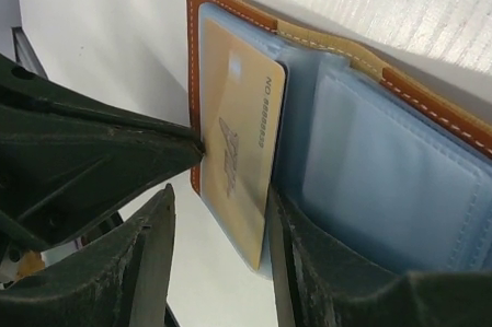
- the gold card seen at x=241, y=82 lateral position vs fingertips: 0.7 cm to the right.
- the gold card seen at x=241, y=82 camera range: 14.3 cm.
